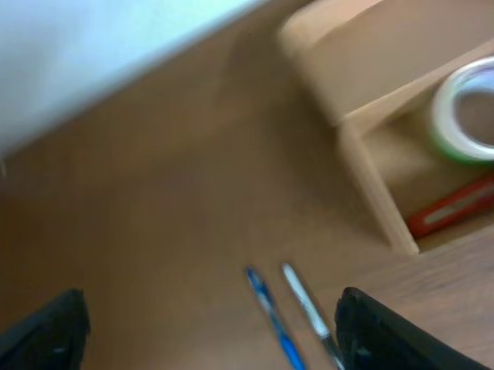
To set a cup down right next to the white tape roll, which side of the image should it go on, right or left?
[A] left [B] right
[B] right

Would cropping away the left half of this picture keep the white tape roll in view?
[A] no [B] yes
[B] yes

